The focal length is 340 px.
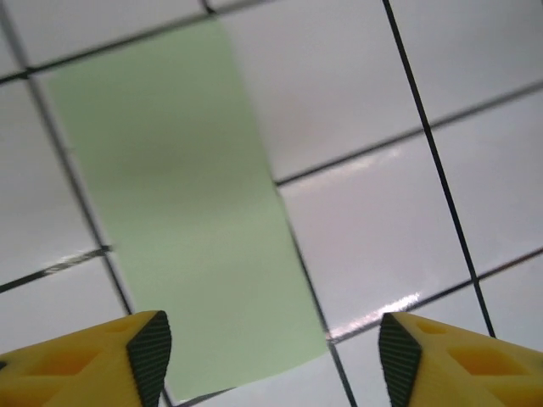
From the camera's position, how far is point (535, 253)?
21.4cm

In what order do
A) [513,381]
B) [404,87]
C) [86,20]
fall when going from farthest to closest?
1. [404,87]
2. [86,20]
3. [513,381]

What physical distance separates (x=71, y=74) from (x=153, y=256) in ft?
0.35

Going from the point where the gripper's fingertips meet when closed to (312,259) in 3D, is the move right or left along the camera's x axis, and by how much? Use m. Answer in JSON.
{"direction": "right", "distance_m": 0.024}

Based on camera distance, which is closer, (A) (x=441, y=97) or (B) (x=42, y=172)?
(B) (x=42, y=172)

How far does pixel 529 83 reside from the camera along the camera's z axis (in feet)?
0.68

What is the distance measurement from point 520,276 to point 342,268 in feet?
0.39

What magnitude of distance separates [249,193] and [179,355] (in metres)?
0.10

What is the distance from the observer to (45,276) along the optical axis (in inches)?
7.05

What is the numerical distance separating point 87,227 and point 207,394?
11.7cm

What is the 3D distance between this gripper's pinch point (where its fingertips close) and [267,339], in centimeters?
11.1

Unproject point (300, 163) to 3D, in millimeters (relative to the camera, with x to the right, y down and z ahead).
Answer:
(18, -24, 192)

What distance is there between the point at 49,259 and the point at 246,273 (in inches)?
4.18

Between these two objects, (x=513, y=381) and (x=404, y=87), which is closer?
(x=513, y=381)

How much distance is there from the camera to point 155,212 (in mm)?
184

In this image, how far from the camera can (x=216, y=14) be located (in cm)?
18.2

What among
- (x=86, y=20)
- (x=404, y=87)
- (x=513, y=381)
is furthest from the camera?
(x=404, y=87)

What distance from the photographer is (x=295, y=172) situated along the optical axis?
19.2 centimetres

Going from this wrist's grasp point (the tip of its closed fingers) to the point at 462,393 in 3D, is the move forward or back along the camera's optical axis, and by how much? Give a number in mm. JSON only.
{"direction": "back", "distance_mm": 39}

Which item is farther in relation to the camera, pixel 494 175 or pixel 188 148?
pixel 494 175

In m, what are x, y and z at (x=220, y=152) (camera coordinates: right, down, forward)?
(-0.028, -0.030, 0.186)

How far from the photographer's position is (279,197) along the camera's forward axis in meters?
0.19

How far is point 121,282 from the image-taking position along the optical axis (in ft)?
0.60

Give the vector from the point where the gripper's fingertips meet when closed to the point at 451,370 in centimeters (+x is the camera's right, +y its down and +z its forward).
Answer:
(3.1, -0.4, -3.4)

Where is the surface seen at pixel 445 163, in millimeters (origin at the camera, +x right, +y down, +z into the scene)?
(107, -26, 203)

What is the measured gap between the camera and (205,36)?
18.2cm

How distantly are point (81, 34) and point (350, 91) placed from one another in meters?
0.15
